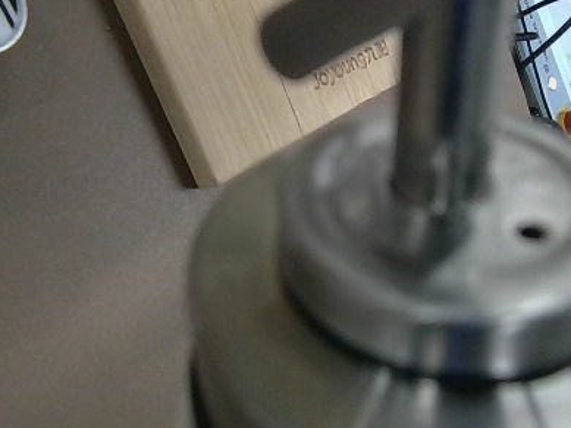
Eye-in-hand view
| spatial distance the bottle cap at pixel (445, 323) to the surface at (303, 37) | 0.047 meters |
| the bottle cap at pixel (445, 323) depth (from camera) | 0.095 meters |
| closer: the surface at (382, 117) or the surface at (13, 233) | the surface at (382, 117) |
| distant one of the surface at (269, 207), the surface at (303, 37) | the surface at (269, 207) |
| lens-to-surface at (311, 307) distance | 0.105 meters |
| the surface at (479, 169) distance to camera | 0.104 meters |
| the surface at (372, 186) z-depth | 0.113 meters |
